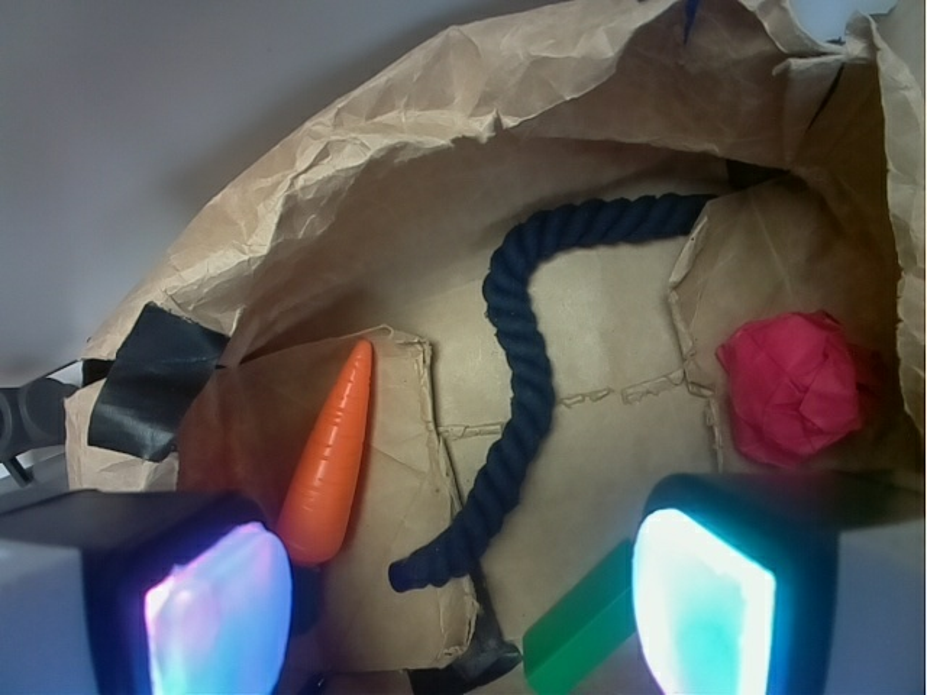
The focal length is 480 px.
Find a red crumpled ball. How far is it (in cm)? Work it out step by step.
Location: (793, 390)
Edge pixels: (729, 402), (883, 372)
Apparent span = √((883 - 729)² + (402 - 372)²) = 157 px
Real span ≈ 5.0 cm
Depth = focal length · real span / apparent span = 480 · 5.0 / 157 = 15.3 cm
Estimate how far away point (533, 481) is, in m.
0.198
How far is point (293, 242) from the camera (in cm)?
12.7
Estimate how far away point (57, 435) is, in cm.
24.6
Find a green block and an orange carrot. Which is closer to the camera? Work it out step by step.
Green block: at (580, 636), depth ≈ 16.9 cm
Orange carrot: at (329, 456), depth ≈ 19.9 cm
Comparison: 16.9 < 19.9
Closer: green block
